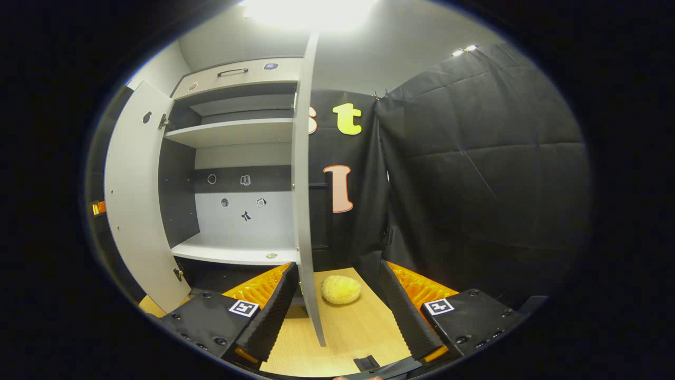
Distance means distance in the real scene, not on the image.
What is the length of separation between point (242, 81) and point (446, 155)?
0.828 metres

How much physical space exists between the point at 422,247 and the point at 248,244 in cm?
82.9

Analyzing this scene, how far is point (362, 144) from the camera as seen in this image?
1.055 metres

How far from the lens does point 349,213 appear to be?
101.6 cm

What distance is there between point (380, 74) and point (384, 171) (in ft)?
3.406

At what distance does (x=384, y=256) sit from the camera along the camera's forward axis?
100.6 cm

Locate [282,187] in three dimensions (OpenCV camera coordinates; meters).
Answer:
(-0.228, -0.032, 0.660)

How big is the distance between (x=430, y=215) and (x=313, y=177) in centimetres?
65.3

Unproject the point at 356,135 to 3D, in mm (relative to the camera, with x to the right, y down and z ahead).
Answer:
(113, -430, 1046)

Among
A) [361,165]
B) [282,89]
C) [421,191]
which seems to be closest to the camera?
[282,89]

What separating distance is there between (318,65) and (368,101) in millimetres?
556

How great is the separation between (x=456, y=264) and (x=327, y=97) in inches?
52.23

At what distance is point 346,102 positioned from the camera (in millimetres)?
1044

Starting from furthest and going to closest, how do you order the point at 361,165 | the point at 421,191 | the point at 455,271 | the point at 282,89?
the point at 361,165 > the point at 421,191 > the point at 455,271 > the point at 282,89

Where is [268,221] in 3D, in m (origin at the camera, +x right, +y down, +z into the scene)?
(-0.286, 0.125, 0.639)

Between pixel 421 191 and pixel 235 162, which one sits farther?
pixel 421 191

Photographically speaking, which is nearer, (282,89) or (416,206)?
(282,89)

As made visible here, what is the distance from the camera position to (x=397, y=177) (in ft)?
3.138

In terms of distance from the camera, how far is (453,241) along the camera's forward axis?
594 millimetres

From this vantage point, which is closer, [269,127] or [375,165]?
[269,127]

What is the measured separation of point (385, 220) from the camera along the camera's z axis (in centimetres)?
104.7

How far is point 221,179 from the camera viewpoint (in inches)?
22.27

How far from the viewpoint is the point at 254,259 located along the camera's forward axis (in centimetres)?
45.9
